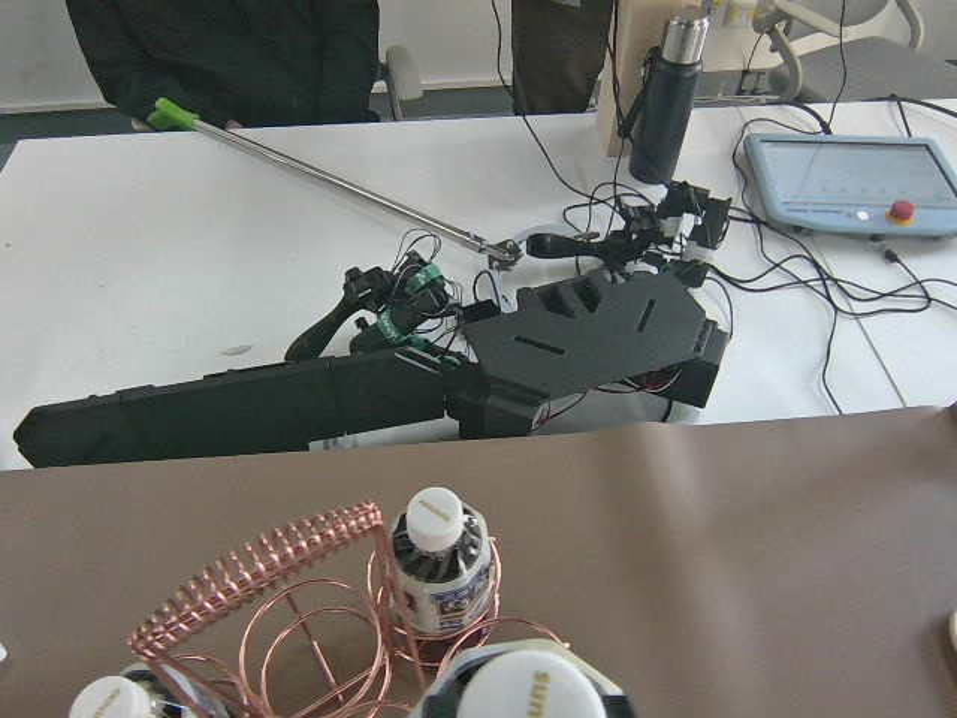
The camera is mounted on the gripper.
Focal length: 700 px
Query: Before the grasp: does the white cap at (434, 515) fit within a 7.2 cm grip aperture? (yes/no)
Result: yes
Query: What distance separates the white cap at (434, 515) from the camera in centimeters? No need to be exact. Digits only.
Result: 37
